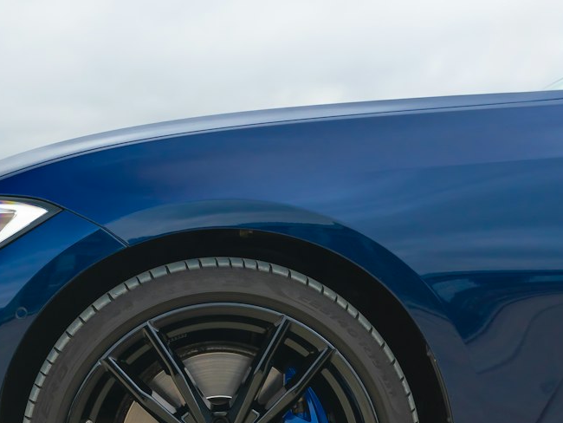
Estimate the camera's range to the wheel arch at <256, 249>. No need to be exact. Reply in plain English. Answer: From the lens, the wheel arch at <256, 249> is about 2.2 m away.
Range to the car hood at <197, 126>? No need to be exact. Reply in plain English. Answer: In this image, the depth of the car hood at <197, 126> is roughly 2.2 m.
Say the depth of the point at <345, 398>. No need to be exact. Reply in plain English. Answer: The point at <345, 398> lies at roughly 2.2 m from the camera.
If I'm looking through this camera, how far away is the point at <492, 414>? No need to be exact. Reply in plain English. Answer: In camera coordinates, the point at <492, 414> has a depth of 2.1 m.
Straight-line distance, the wheel arch at <256, 249> to the car hood at <197, 126>? No need to be exact. Reply in plain English. Answer: A string stretched from the wheel arch at <256, 249> to the car hood at <197, 126> would measure 0.2 m.
What's the spatial distance between the point at <482, 240> and the point at <492, 414>? No need to be exact. Reply in plain English. Answer: The distance of the point at <482, 240> from the point at <492, 414> is about 0.3 m.
What's the range from the camera to the point at <193, 368>? No need to be exact. Reply in plain English. Answer: The depth of the point at <193, 368> is 2.2 m.
